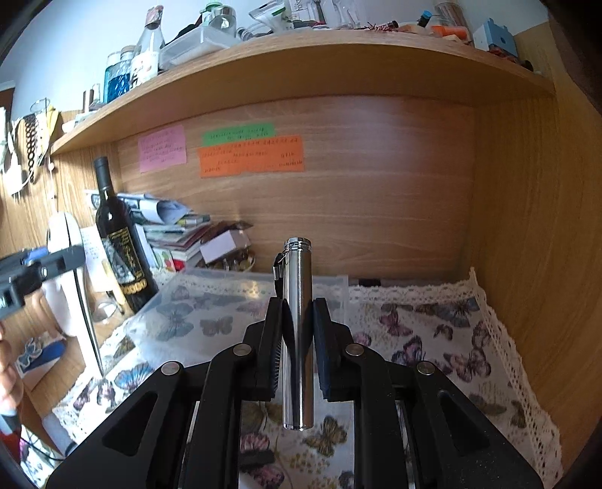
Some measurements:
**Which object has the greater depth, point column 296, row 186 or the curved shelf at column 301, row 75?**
point column 296, row 186

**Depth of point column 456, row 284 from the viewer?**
33.2 cm

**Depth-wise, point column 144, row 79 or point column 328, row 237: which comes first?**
point column 144, row 79

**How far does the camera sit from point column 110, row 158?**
40.1 cm

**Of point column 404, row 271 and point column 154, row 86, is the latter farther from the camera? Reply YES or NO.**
NO

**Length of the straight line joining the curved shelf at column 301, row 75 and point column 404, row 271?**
38.1 cm

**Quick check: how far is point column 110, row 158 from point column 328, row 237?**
55.6 cm

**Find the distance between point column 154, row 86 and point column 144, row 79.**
7.2 cm

